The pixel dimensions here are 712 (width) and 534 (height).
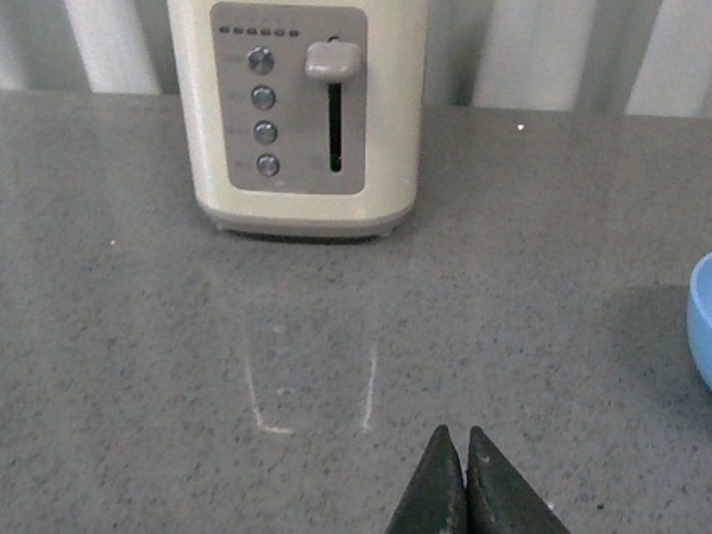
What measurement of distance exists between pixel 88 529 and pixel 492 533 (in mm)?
245

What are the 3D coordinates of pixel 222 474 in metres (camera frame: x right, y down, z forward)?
(-0.059, 0.092, 0.296)

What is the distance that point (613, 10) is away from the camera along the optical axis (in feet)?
2.101

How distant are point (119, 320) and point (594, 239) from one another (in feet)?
1.059

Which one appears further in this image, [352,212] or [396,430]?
[352,212]

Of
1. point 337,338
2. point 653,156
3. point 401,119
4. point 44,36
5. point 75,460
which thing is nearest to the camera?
point 75,460

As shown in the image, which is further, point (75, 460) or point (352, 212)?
point (352, 212)

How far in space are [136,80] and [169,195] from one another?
0.247 meters

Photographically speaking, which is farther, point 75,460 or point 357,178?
point 357,178

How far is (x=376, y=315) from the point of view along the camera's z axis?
39.9 centimetres

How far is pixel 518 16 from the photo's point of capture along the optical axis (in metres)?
0.630

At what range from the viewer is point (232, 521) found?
274mm

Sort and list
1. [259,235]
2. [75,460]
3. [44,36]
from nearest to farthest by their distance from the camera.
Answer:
[75,460]
[259,235]
[44,36]

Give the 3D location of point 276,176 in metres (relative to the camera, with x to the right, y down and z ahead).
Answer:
(-0.049, -0.055, 0.422)

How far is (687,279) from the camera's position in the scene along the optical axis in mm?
432

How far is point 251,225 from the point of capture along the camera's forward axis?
44.8cm

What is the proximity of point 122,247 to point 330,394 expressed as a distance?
206mm

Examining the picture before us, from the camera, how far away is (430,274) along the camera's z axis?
0.435 m

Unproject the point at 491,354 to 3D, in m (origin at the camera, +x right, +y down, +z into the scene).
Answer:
(0.075, 0.048, 0.367)

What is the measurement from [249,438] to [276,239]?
18.6 centimetres

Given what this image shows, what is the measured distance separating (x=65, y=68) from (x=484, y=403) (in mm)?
599

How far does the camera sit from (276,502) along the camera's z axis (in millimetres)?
282

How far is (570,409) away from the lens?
1.079 ft
